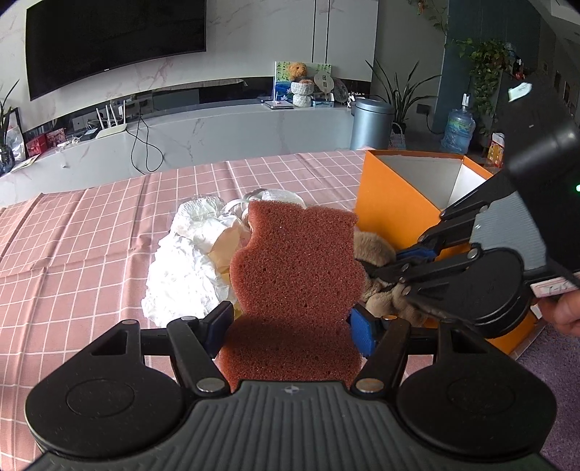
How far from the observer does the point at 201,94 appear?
149.6cm

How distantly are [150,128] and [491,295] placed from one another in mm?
1629

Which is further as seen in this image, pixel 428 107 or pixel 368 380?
pixel 428 107

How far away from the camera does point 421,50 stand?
165.5 cm

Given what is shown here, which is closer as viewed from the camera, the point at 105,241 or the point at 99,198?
the point at 105,241

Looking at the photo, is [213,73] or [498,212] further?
[213,73]

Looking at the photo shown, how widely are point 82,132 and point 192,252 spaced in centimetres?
180.4

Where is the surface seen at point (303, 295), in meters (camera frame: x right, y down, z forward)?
(0.006, 0.027, 0.134)

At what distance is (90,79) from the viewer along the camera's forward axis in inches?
43.98

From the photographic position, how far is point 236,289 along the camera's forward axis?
0.132m

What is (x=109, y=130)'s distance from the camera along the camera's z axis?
4.115ft

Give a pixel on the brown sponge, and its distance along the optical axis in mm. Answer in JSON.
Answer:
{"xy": [297, 268], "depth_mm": 137}

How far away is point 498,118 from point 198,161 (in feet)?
8.927

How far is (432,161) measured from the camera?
15.22 inches

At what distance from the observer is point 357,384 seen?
6.0cm

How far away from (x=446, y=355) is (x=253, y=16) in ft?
6.193

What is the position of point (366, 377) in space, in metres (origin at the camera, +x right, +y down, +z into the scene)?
(0.019, 0.036, 0.063)

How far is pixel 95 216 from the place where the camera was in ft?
1.364
